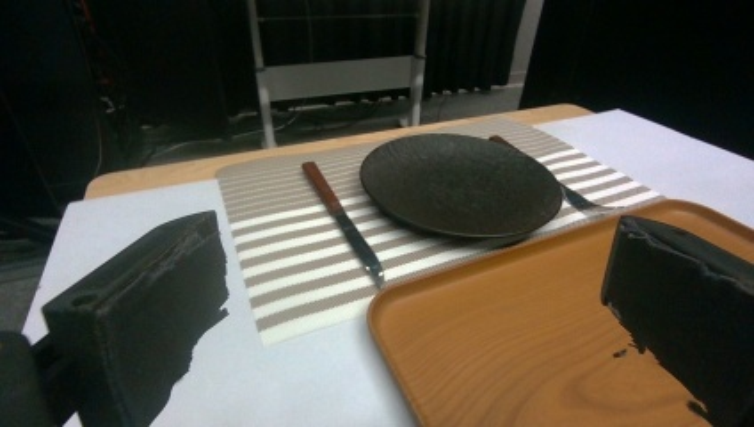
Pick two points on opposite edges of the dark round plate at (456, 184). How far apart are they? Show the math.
Actual span ≈ 20.1 cm
Edges: (362, 176), (560, 196)
Span in pixels = √((560 − 362)² + (196 − 176)²) = 199 px
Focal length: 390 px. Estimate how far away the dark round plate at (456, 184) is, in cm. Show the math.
Depth = focal length × actual span ÷ span in pixels = 390 × 20.1 ÷ 199 = 39.4 cm
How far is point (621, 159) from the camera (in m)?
0.507
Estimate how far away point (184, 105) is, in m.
1.672
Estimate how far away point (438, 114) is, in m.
2.299
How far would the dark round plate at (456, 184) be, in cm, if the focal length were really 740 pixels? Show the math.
Depth = focal length × actual span ÷ span in pixels = 740 × 20.1 ÷ 199 = 74.7 cm
